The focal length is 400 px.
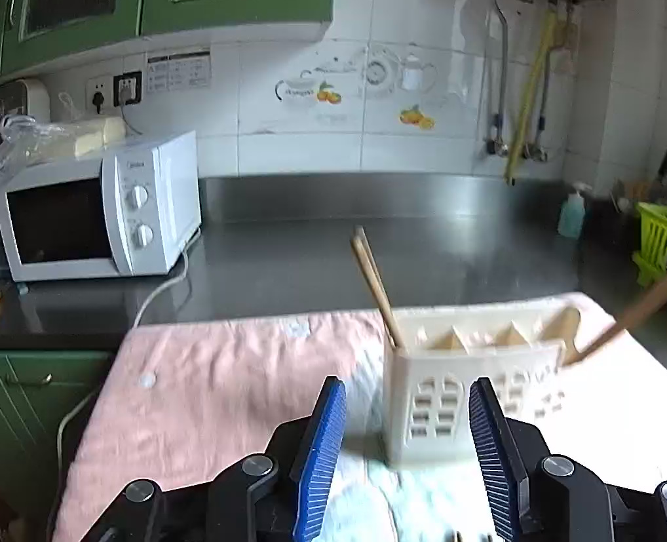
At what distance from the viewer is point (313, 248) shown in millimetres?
891

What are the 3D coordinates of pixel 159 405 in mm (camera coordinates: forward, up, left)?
(431, -153, 212)

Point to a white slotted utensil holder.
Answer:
[470,381]

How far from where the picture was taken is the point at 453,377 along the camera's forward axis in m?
0.30

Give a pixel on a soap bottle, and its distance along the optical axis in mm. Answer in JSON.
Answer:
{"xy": [572, 210], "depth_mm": 983}

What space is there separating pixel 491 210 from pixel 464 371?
0.96 metres

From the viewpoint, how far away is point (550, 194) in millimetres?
1129

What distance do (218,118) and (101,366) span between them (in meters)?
0.67

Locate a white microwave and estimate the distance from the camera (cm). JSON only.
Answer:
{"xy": [96, 210], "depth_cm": 68.1}

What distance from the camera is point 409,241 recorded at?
940 millimetres

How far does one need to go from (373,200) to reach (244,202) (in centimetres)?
35.3

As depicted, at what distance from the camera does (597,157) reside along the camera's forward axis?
3.120ft

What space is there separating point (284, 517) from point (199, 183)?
3.485 feet

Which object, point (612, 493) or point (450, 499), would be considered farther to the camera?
point (450, 499)

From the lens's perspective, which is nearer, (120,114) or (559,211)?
(120,114)

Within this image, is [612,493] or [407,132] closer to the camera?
[612,493]

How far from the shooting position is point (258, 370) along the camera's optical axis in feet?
1.62

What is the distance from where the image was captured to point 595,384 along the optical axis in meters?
0.44

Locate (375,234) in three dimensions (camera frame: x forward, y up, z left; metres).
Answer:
(0.979, 0.088, -0.102)

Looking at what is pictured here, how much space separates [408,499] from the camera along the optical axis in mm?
320
